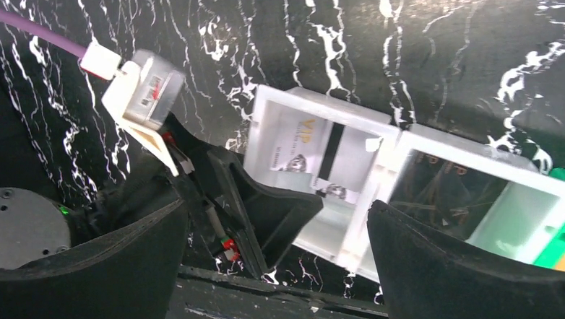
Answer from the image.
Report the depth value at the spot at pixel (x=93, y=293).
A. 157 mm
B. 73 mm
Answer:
B
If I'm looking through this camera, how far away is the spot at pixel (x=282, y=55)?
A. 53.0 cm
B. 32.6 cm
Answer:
B
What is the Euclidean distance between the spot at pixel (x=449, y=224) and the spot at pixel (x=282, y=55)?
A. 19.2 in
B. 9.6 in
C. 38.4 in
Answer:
B
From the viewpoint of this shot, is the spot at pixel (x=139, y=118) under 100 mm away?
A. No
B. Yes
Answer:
A
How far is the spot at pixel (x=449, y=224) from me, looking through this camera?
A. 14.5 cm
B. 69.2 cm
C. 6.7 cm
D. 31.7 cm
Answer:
D
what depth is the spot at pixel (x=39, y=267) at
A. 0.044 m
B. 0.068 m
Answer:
B
